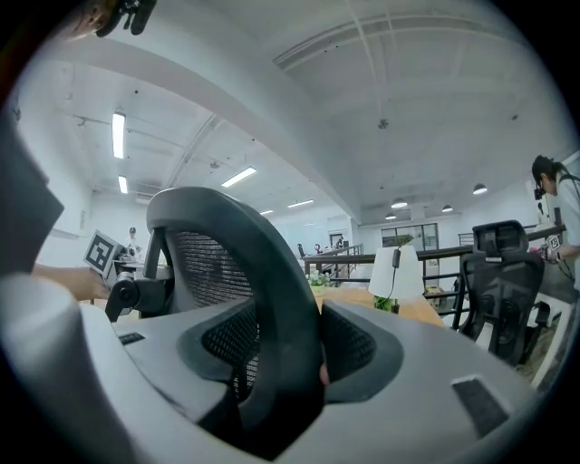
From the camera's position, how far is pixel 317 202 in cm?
555.5

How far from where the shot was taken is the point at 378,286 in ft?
1.372

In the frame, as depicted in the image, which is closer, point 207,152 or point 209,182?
point 207,152

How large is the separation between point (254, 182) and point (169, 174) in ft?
8.831

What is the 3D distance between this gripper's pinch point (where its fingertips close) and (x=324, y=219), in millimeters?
5521

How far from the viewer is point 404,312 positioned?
0.514 m

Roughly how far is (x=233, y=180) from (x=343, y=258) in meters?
2.881

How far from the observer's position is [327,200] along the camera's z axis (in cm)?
540.6

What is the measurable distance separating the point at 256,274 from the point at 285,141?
1468mm

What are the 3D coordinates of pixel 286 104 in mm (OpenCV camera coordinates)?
(-38, -1460, 1240)

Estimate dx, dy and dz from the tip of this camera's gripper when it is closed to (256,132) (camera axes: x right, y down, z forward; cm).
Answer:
(-29.4, -94.6, 95.6)

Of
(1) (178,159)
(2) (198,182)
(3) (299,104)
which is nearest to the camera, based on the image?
(3) (299,104)

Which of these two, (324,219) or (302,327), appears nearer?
(302,327)

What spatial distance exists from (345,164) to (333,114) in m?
1.705

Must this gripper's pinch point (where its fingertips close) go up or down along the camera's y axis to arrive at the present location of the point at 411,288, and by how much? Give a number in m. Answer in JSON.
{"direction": "down", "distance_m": 0.123}

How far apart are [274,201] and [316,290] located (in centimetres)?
559.2

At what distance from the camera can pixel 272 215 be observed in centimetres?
620.0

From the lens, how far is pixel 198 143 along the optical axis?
2.199 metres

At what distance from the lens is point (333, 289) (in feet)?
3.597

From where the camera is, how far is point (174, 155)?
7.836ft

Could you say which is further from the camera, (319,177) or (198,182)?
(198,182)

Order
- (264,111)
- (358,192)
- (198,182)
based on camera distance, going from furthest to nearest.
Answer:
(358,192) → (198,182) → (264,111)

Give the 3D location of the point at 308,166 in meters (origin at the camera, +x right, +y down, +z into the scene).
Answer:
(0.241, -0.853, 1.683)

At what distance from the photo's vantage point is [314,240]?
550.2 centimetres

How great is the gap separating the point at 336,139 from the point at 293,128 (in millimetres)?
1792

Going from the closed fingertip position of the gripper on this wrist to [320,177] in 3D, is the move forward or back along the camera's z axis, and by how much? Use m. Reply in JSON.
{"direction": "forward", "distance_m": 1.875}

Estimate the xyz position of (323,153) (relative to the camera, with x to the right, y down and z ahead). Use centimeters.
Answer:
(55.1, -130.1, 207.4)
